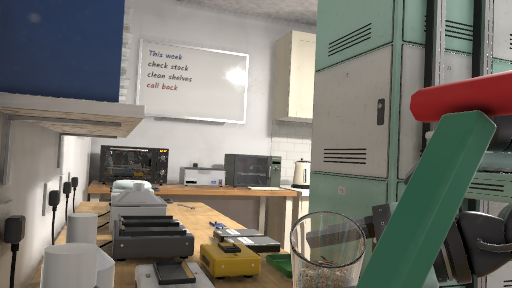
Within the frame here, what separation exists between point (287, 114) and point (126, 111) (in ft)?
8.542

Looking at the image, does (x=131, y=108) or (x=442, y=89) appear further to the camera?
(x=131, y=108)

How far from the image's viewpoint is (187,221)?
1588mm

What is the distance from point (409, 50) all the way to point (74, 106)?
681 millimetres

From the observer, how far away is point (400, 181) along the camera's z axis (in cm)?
83.9

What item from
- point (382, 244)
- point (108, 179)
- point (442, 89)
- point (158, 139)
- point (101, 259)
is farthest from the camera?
point (158, 139)

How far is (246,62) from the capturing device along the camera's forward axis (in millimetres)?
3320

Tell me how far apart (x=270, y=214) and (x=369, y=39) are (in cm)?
254.0

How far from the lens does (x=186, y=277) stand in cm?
67.5

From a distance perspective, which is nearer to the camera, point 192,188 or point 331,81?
point 331,81

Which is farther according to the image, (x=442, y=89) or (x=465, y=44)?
(x=465, y=44)

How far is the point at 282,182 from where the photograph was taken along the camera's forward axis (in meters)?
3.425

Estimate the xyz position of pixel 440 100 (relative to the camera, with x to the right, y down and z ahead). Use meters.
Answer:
(0.115, -0.027, 0.243)

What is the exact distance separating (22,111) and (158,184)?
230.3 cm

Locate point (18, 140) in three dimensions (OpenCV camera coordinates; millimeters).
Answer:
(-424, -6, 693)

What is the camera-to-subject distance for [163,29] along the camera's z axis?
10.177 ft

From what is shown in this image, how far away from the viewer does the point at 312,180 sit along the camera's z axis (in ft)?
3.782

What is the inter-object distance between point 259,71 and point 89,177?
1619 mm

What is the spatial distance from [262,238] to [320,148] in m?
0.332

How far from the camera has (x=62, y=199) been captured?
1311 mm

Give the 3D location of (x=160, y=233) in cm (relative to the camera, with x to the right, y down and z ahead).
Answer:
(-24.5, 22.9, 99.6)

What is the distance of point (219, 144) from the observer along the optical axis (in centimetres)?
324.3

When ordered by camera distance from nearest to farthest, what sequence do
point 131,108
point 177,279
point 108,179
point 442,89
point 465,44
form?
point 442,89, point 131,108, point 177,279, point 465,44, point 108,179
